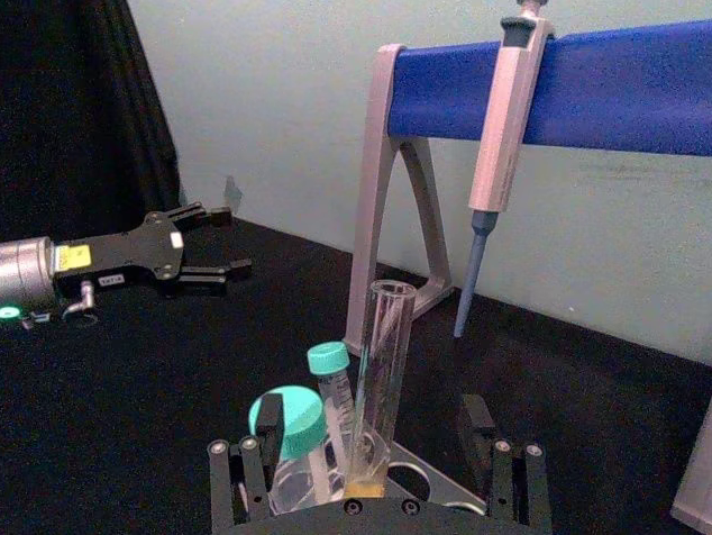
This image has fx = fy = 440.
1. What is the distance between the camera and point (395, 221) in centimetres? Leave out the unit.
59.2
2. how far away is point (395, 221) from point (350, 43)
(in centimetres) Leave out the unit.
22.7
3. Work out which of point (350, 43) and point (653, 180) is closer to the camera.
point (653, 180)
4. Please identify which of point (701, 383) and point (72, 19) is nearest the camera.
point (701, 383)
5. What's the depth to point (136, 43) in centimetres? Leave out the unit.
85.7
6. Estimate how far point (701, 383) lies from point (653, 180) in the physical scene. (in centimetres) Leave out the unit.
17.4
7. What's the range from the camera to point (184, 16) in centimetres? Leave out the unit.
73.5
